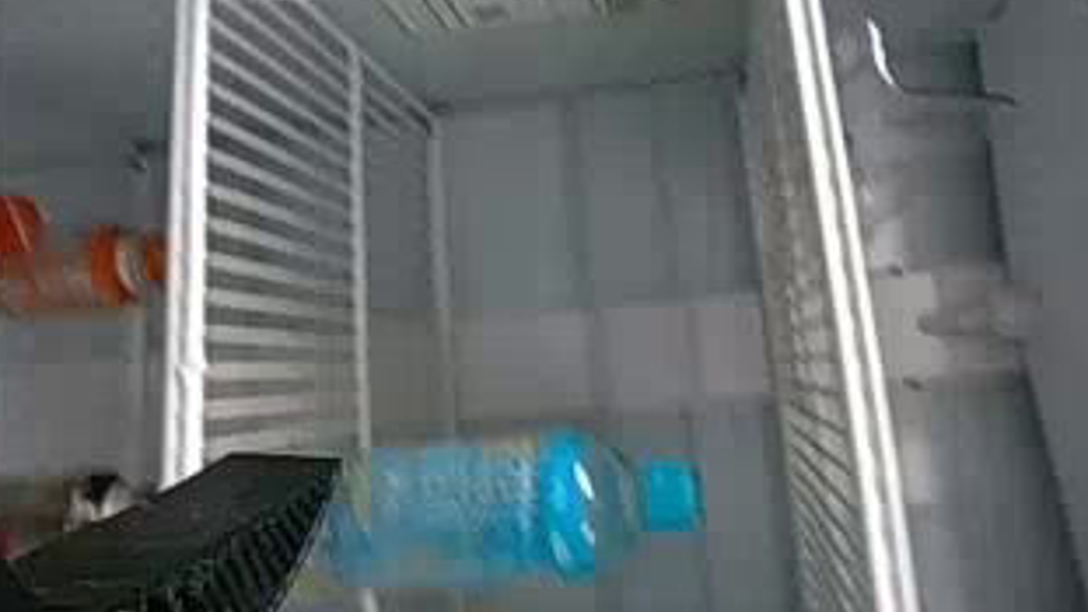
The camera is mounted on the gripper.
Would a 10 millimetres slot accommodate the cap widthwise? Yes or no?
Answer:
no
What is the distance between the bottle at (491, 512) and the cap at (666, 477), measured point to point? In mm, please. No need to be exact.
Answer:
78 millimetres
